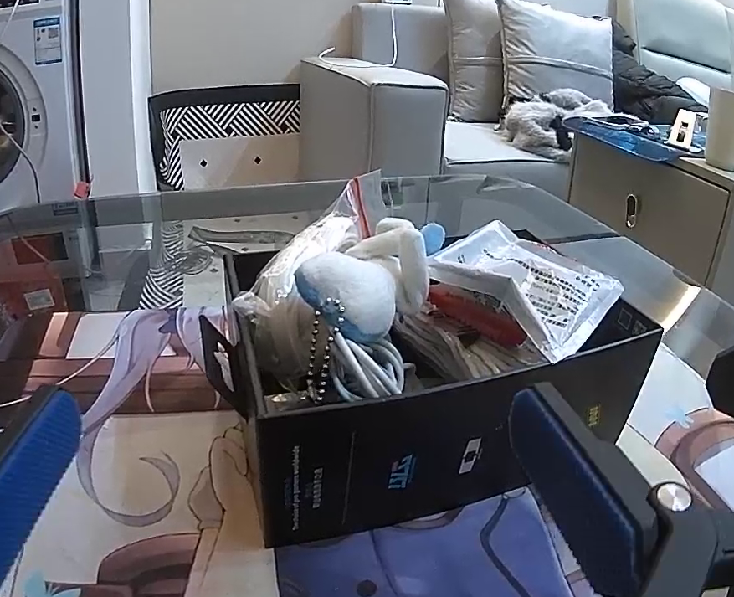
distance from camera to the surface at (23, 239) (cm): 41
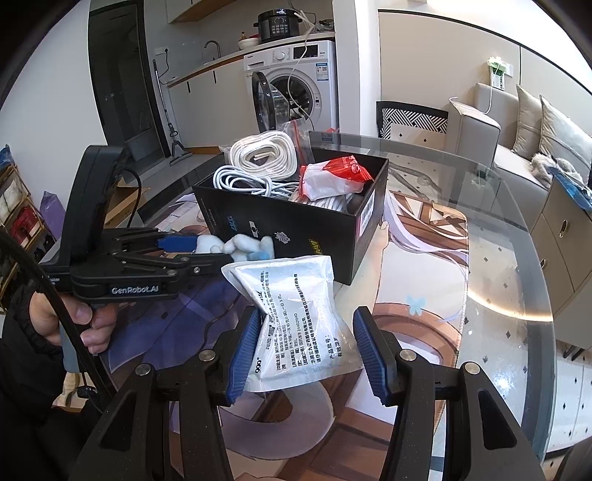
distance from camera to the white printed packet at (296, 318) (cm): 12
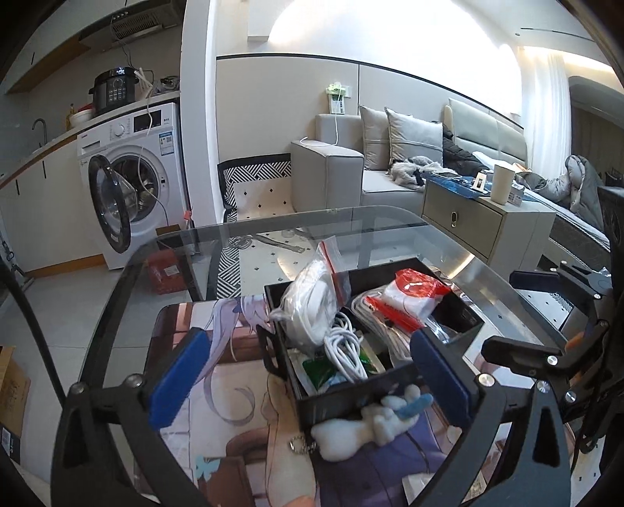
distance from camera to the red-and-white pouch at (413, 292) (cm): 21
